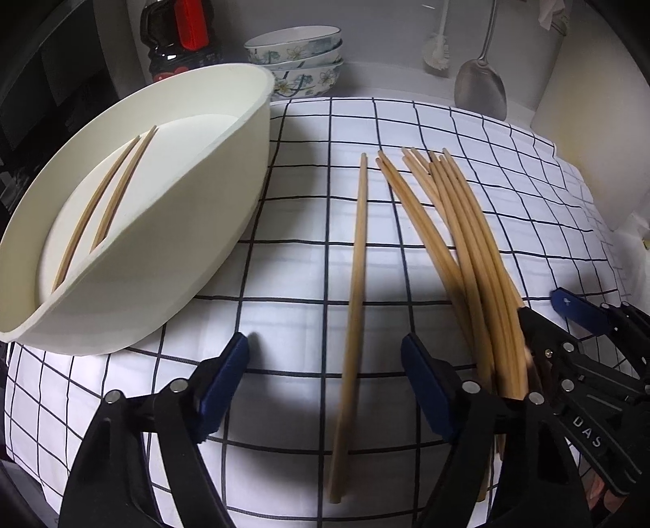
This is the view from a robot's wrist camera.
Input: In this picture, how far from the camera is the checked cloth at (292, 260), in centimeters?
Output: roughly 14.7 centimeters
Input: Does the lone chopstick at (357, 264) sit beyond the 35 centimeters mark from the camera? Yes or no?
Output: no
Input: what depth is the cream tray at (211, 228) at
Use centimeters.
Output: roughly 10.2 centimeters
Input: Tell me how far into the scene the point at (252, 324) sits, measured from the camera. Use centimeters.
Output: roughly 12.7 centimeters
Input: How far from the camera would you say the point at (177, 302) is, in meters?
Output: roughly 0.110 meters
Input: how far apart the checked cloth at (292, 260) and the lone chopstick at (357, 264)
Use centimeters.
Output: roughly 3.8 centimeters
